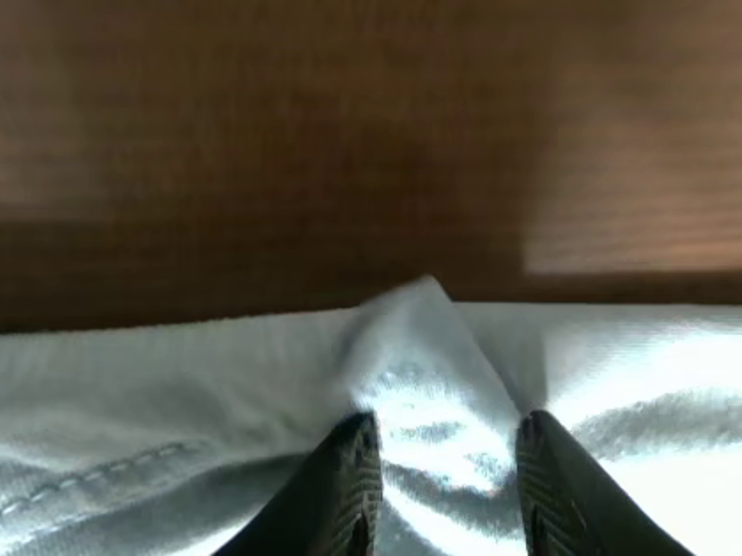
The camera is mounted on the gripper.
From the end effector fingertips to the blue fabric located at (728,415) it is 0.053 meters.
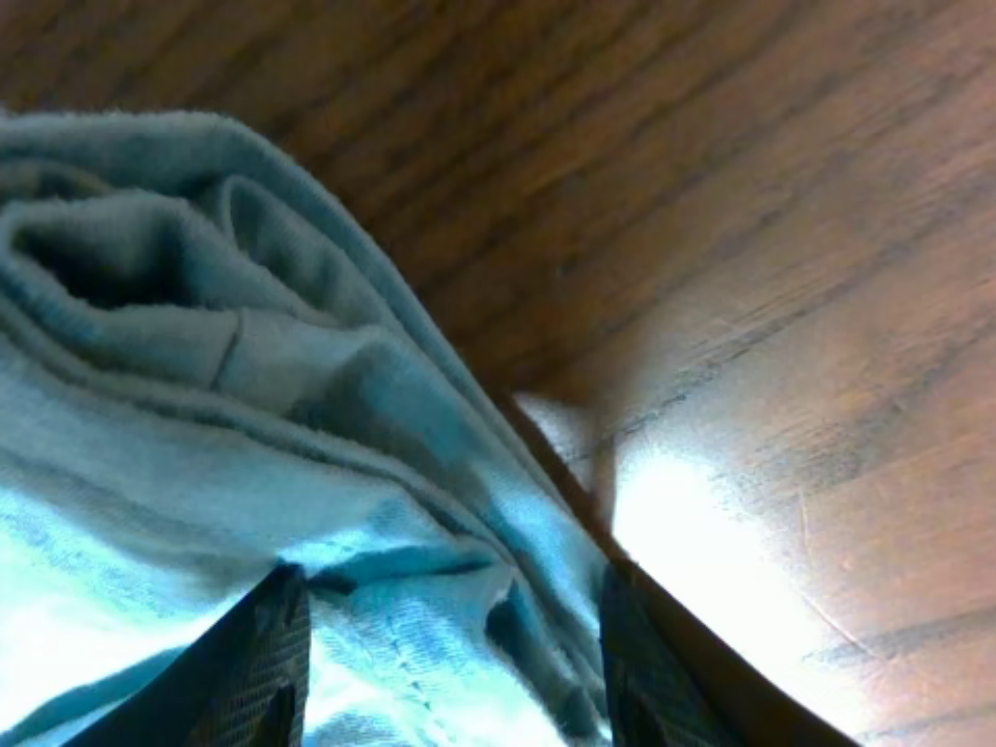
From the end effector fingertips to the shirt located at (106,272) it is 0.063 meters.
